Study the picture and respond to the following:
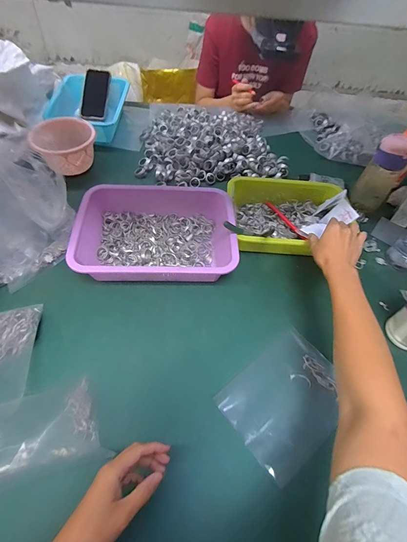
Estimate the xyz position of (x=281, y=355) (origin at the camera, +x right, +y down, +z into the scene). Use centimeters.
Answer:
(13.5, 14.5, 50.7)

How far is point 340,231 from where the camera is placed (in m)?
0.480

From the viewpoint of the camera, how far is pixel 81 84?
0.894 metres

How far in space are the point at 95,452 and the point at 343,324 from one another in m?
0.377

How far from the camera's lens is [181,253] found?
60.6 cm

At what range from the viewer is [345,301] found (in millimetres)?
397

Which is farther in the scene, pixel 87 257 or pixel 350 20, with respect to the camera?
pixel 87 257

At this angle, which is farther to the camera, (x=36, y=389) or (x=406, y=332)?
(x=406, y=332)

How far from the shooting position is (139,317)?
1.770 feet

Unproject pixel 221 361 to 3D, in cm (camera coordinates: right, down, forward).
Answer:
(3.1, 15.5, 50.4)

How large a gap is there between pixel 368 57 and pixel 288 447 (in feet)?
6.651

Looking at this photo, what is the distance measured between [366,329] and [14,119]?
878mm

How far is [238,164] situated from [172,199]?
232mm

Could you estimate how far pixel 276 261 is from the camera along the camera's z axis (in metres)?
0.633

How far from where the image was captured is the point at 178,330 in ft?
1.730

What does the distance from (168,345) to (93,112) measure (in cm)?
77.3

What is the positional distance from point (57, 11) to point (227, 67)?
1088 millimetres

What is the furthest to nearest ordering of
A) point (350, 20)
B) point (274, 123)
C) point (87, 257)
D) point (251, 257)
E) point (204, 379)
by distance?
point (274, 123) > point (251, 257) > point (87, 257) > point (204, 379) > point (350, 20)

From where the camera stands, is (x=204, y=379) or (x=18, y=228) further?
(x=18, y=228)

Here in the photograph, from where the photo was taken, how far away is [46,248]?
0.597 metres

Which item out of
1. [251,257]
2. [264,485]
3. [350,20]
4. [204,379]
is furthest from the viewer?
[251,257]

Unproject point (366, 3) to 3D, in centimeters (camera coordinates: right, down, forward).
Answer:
(11.9, -19.5, 21.4)

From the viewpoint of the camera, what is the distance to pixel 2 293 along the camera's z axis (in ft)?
1.778
